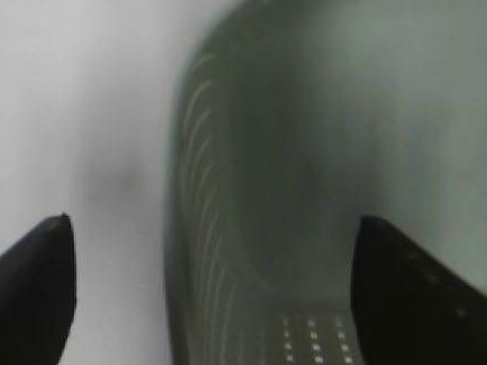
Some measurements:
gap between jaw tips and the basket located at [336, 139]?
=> 104 mm
